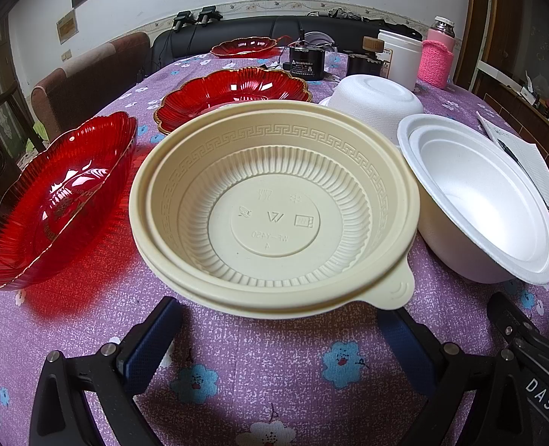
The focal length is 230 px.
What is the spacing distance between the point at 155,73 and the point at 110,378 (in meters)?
0.604

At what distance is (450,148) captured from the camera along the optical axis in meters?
0.142

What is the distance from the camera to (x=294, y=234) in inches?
5.41

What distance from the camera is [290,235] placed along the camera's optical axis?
137mm

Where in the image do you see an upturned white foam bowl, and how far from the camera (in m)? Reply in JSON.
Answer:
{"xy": [375, 99], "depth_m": 0.174}

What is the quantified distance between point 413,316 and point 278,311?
8.6 cm

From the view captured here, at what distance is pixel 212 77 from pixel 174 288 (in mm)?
277

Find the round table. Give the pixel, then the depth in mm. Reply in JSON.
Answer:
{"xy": [273, 358], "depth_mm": 95}

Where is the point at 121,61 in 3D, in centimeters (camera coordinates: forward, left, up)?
(97.1, 99.5, 105.3)

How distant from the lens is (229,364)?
93 mm

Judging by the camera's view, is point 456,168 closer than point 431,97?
Yes

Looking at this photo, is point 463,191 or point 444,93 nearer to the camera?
point 463,191

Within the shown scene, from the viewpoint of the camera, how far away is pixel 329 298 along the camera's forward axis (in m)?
0.066

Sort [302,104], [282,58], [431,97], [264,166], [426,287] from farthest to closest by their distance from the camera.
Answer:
[282,58] → [431,97] → [264,166] → [302,104] → [426,287]

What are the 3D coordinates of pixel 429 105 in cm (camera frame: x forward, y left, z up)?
(28.7, -25.6, 20.0)

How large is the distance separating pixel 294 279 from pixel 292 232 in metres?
0.030

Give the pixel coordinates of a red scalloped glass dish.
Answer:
(60, 199)

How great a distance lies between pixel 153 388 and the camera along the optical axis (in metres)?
0.082

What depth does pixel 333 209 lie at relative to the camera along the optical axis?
0.148m

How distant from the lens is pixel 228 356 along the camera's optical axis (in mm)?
96
